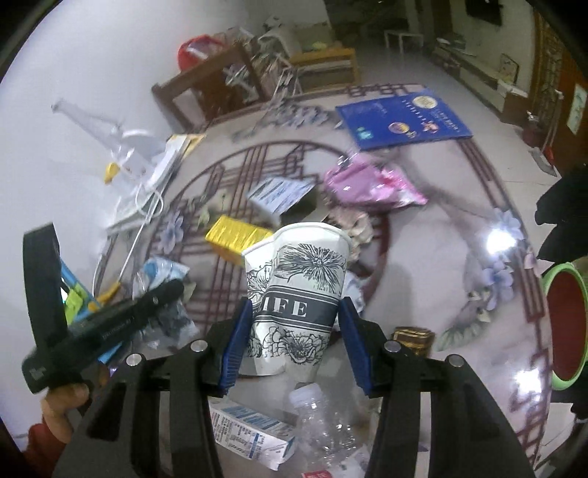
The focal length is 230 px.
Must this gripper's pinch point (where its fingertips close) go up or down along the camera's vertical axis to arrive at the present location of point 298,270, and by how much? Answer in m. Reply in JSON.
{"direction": "up", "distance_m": 0.025}

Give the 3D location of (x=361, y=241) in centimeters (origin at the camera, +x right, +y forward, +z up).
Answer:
(7.1, 23.0, 0.7)

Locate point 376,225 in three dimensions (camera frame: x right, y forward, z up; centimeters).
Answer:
(10.7, 28.2, 3.0)

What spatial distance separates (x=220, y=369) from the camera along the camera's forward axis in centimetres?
6.8

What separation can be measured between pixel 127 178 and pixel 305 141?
462 millimetres

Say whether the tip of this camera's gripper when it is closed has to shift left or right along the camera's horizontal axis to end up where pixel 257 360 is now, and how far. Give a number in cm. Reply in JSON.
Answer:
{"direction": "left", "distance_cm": 2.1}

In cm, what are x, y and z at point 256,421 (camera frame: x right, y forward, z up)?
(-3.7, 17.5, -17.4)

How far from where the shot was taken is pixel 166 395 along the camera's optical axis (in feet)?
0.74

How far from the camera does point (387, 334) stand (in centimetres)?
21.5

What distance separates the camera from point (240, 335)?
0.09 meters

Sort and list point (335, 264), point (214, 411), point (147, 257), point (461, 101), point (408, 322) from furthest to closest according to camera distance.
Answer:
point (461, 101) → point (147, 257) → point (408, 322) → point (214, 411) → point (335, 264)

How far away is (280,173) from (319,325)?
1.058ft

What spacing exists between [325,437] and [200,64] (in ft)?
3.63

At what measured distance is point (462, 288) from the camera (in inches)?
8.23

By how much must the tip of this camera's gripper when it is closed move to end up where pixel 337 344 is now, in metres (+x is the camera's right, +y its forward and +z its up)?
(0.046, 0.097, -0.068)

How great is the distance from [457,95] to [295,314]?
2870mm

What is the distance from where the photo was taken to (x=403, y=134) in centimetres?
34.2

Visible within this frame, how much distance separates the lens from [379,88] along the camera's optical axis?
0.47 m

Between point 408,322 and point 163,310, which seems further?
point 408,322

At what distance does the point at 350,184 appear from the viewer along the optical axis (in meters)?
0.21

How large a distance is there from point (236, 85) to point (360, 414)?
3.771 ft

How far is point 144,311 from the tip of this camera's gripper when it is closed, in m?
0.12

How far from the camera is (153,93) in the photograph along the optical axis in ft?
1.88

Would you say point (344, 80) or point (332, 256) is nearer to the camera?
point (332, 256)

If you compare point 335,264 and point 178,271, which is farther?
point 178,271

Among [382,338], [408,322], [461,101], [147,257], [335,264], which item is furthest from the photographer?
[461,101]

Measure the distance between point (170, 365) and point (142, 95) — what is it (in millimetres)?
898
